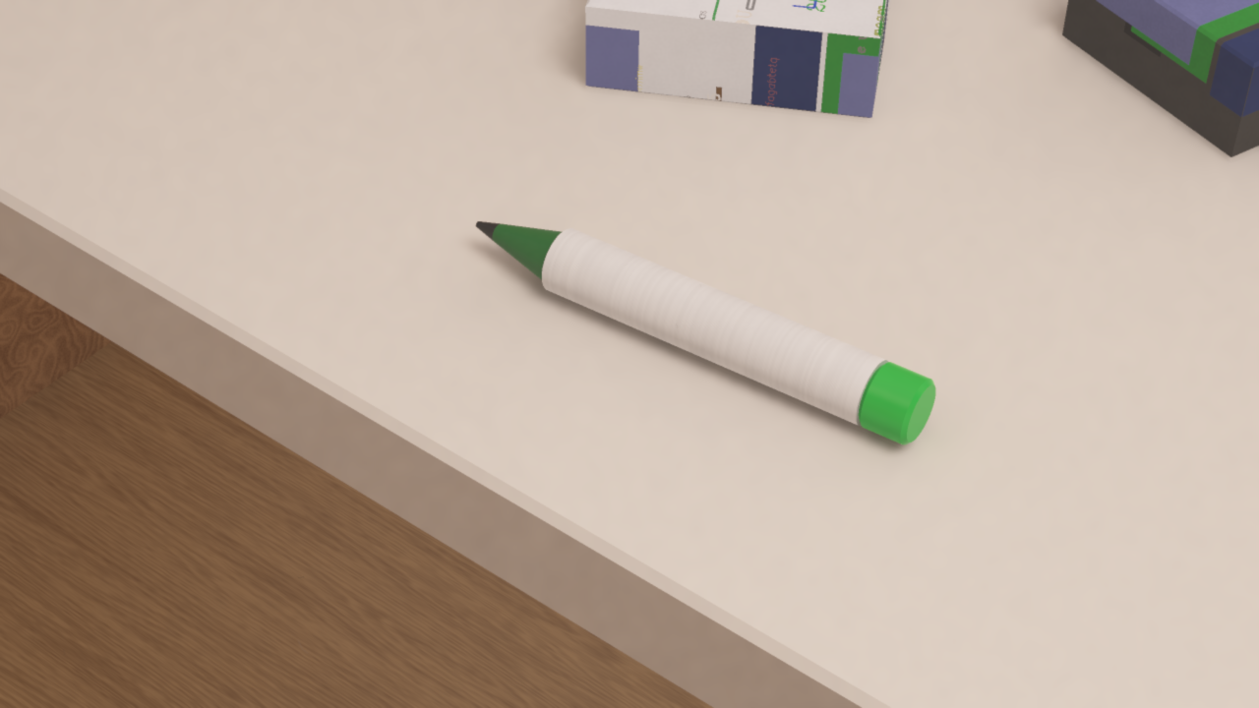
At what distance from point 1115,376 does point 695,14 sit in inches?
5.49

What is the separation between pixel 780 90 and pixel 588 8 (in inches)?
2.06

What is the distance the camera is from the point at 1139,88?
56.0 centimetres

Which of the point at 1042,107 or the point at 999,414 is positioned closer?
the point at 999,414

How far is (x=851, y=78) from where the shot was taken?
54.3 centimetres

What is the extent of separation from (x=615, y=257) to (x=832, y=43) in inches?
3.64

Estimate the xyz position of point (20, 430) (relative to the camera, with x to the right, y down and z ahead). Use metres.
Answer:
(-0.397, 0.050, 1.426)

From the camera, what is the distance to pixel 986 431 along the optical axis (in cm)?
46.7

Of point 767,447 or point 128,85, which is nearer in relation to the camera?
point 767,447

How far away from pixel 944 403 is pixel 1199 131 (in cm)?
12.3

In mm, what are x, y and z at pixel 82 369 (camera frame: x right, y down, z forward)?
(-368, 10, 1470)

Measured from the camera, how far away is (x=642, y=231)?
516 mm

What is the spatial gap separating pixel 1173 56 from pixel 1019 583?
6.76 inches

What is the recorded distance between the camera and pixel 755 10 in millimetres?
541

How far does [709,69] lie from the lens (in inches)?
21.60

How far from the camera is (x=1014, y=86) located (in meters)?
0.562

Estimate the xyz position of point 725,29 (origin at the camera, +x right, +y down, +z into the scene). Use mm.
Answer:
(24, -80, 540)

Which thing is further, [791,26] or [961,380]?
[791,26]

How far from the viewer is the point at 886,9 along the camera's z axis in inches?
21.97

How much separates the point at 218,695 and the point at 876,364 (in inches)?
34.56

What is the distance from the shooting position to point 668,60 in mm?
549
